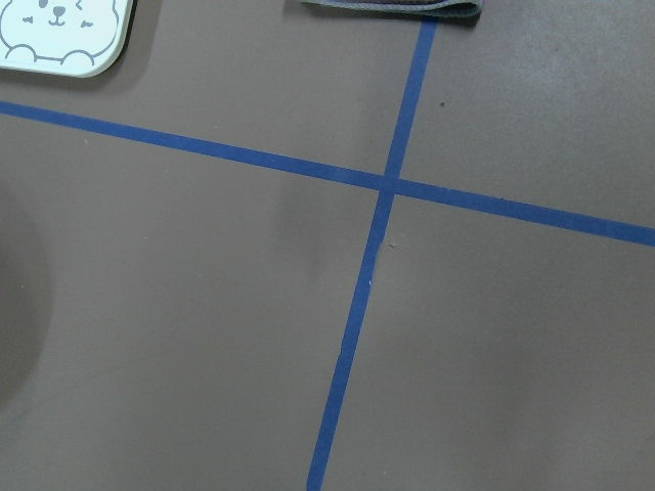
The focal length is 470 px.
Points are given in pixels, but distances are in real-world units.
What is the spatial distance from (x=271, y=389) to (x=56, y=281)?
188 mm

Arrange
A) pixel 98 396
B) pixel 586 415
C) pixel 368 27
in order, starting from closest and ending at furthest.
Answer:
1. pixel 586 415
2. pixel 368 27
3. pixel 98 396

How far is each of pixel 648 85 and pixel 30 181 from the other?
1.444ft

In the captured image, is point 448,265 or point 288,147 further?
point 288,147

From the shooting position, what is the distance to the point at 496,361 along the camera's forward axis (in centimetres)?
29.2

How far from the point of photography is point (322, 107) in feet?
1.066

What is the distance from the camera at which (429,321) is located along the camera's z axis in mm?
302

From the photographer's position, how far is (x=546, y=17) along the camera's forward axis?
29.7 cm

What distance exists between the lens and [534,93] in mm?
296

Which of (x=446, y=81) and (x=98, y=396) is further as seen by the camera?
(x=98, y=396)

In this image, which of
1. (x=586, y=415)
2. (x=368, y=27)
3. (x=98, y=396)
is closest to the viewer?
(x=586, y=415)

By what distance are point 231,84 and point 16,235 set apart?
0.210m

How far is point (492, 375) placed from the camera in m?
0.292

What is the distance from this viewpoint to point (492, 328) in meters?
0.294

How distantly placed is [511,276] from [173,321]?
9.13 inches

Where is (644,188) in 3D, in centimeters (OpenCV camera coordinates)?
(18.9, -3.3, 28.1)

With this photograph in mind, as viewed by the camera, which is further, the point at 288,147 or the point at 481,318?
the point at 288,147

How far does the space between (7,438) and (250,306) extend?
22.6cm

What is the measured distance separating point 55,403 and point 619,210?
16.26 inches

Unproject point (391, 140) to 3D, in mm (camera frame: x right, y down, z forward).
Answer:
(42, -69, 313)

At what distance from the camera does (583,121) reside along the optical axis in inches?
11.38

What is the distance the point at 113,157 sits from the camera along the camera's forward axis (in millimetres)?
356

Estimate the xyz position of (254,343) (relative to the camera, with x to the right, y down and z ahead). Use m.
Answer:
(-0.051, 0.069, 0.326)
